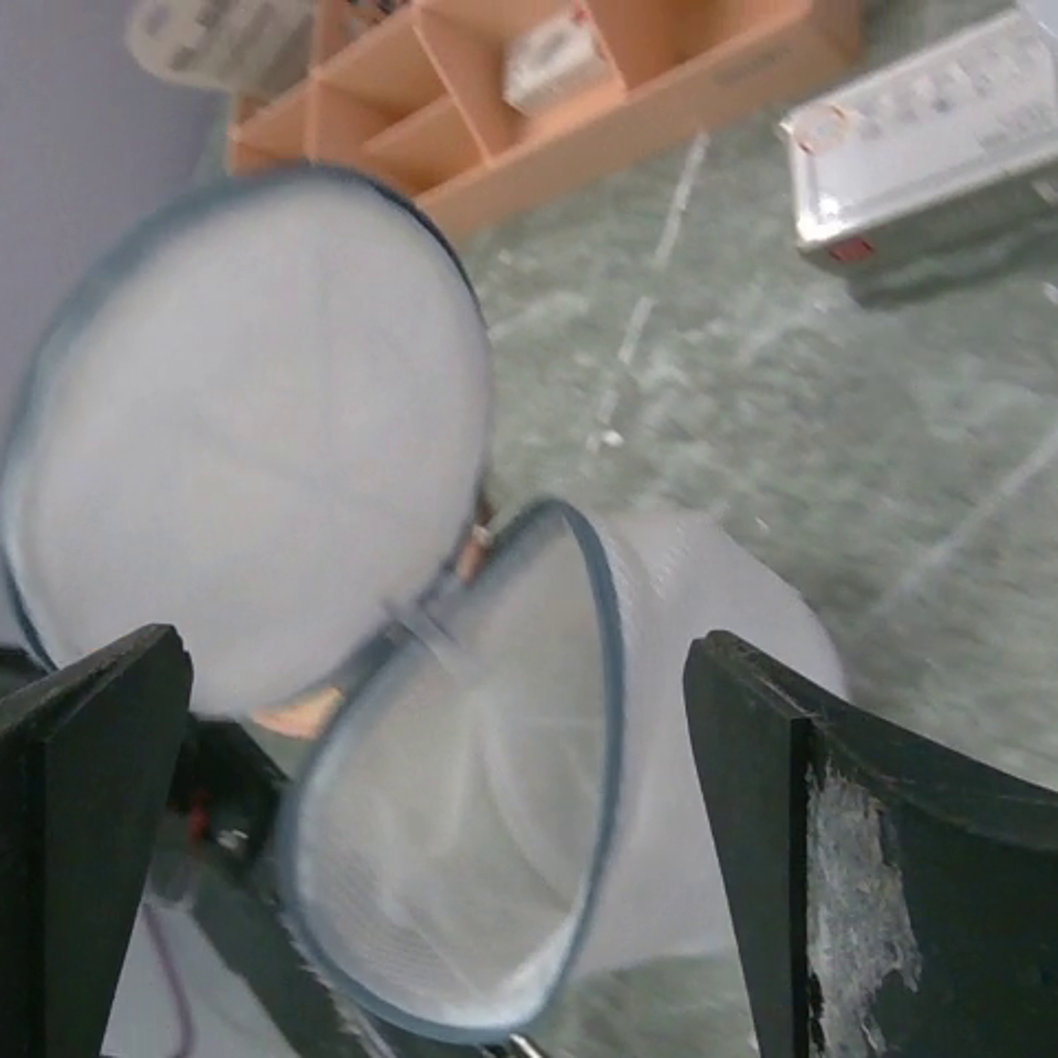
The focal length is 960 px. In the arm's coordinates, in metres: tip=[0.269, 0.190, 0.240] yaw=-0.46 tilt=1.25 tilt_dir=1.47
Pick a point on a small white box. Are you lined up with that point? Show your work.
Small white box: pixel (556, 65)
Spot straight below the gripper: (984, 694)
Gap right in the image ≈ -0.130 m
Gap up in the image ≈ 0.278 m
Image right, in the arm's axes = (cos(yaw), sin(yaw)) = (cos(-0.46), sin(-0.46)) = (0.896, -0.444)
Image up, in the arm's axes = (-sin(yaw), cos(yaw)) = (0.444, 0.896)
Move = gap right × image right + gap up × image up = -0.130 × (0.896, -0.444) + 0.278 × (0.444, 0.896) = (0.007, 0.307) m
New position = tip + move = (0.269, 0.190) + (0.007, 0.307) = (0.276, 0.497) m
Distance to move = √(0.007² + 0.307²) = 0.307 m
Lined up (within 0.02 m)? 0.307 ≥ 0.02, so no
